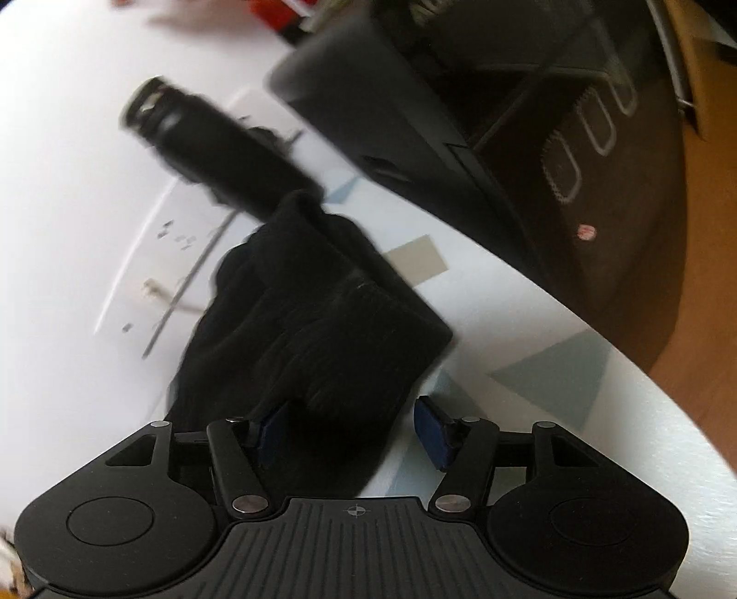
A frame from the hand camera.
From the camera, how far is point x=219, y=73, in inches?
Roughly 13.0 in.
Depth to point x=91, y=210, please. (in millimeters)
Approximately 375 mm.
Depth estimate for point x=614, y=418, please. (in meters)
About 0.110 m.
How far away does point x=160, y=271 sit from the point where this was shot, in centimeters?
The depth is 44.6 cm.
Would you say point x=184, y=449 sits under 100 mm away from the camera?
yes
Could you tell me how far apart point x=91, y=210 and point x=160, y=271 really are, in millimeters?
Approximately 147 mm.
